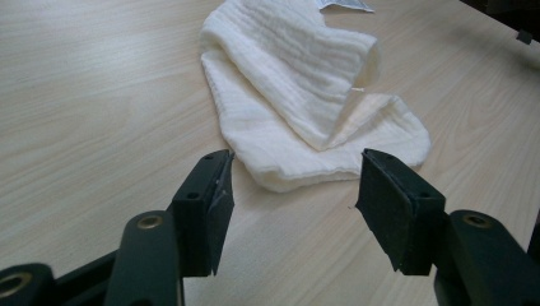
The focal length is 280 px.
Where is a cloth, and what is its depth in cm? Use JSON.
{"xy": [287, 66], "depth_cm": 20.1}
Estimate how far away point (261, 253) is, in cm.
14.5
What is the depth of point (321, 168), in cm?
17.9
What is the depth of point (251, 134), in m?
0.190
